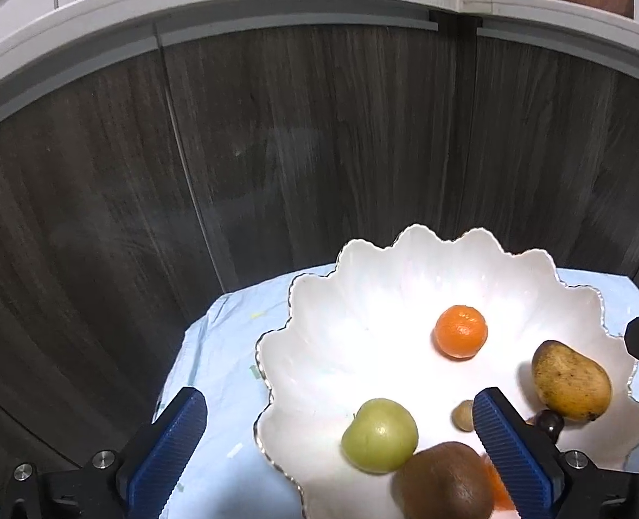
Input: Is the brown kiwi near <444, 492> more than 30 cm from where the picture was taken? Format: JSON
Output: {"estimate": false}
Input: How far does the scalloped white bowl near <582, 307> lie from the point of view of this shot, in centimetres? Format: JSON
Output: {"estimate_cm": 21.6}
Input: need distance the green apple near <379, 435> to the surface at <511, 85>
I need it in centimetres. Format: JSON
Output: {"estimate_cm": 49.6}
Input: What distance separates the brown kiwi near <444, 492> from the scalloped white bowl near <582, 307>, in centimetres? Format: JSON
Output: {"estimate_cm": 20.1}
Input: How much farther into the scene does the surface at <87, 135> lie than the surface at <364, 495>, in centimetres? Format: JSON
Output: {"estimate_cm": 7.7}
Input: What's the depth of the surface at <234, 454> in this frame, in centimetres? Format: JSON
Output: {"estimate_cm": 20.6}
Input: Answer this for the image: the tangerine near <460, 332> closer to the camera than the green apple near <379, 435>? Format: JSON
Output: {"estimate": false}
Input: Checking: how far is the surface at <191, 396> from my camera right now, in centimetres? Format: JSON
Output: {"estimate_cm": 9.5}
